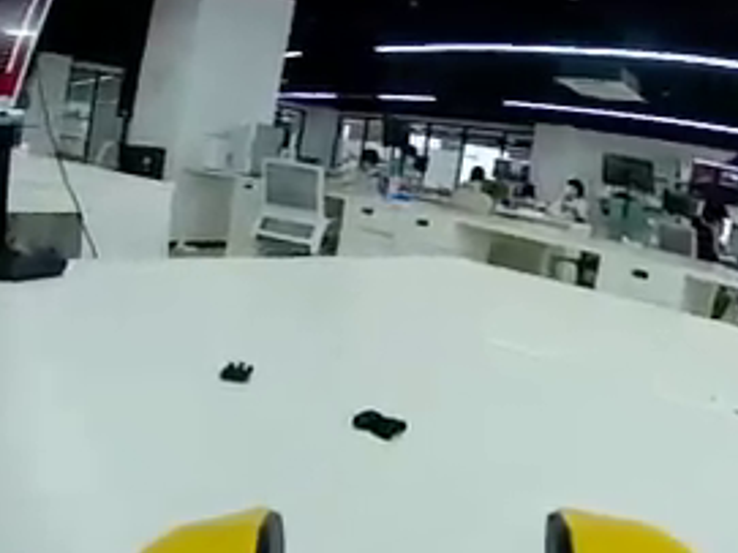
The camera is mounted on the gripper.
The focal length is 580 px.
When the spot at pixel column 104, row 132 and the spot at pixel column 137, row 208 are compared by distance to the camera, the closer is the spot at pixel column 137, row 208.
Measured point to point, the spot at pixel column 518, row 58 and the spot at pixel column 679, row 276 are 3.22 meters apart.
The spot at pixel column 426, row 279 lies at roughly 0.93 meters from the camera.
The 3D distance between the spot at pixel column 575, row 162 and the spot at pixel column 426, row 279 comes to 4.55 meters.
The camera's distance to the spot at pixel column 575, row 162 comes out to 4.97 meters.
The distance of the spot at pixel column 137, row 208 from the spot at pixel column 104, row 132 is about 3.65 meters.
